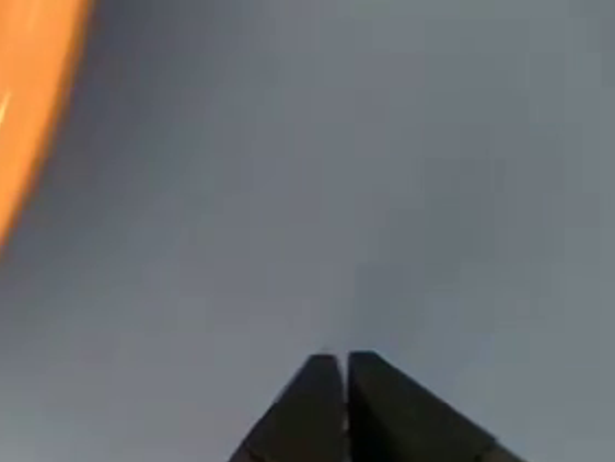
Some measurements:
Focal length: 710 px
Relative to the camera, the tray floor seen at (572,139) sits at a depth of 116 mm.
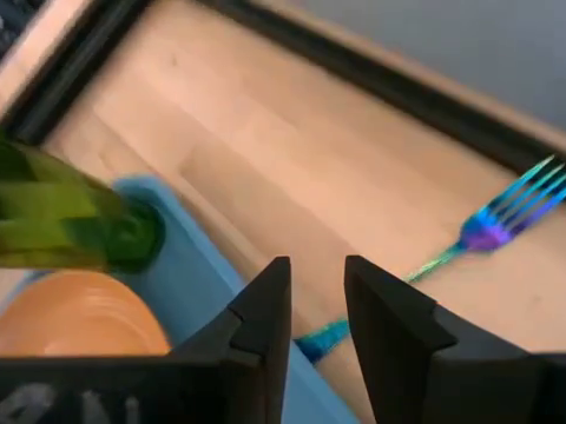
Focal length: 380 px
Relative to the camera, the fork seen at (502,212) sits at a depth of 231 mm.
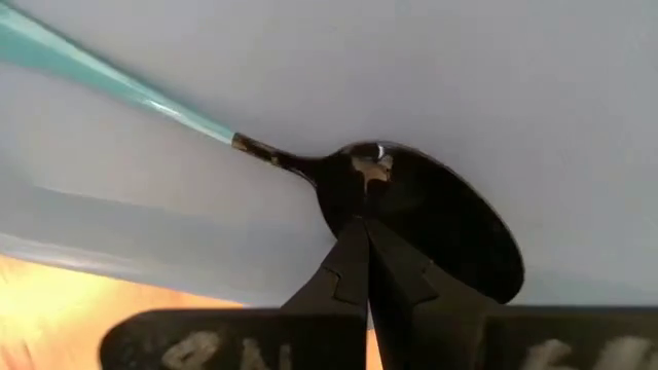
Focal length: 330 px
Relative to the camera, the teal handle seen at (103,77) sits at a depth of 127 mm.
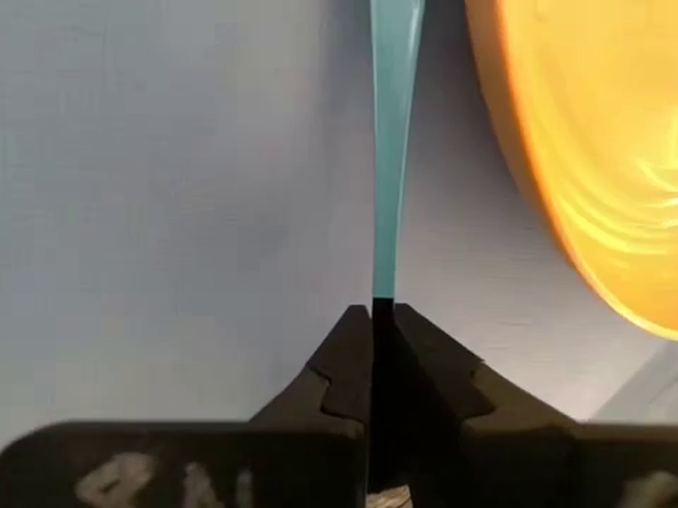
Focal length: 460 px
Relative to the camera, the plate seen at (640,141) sits at a depth of 138 mm.
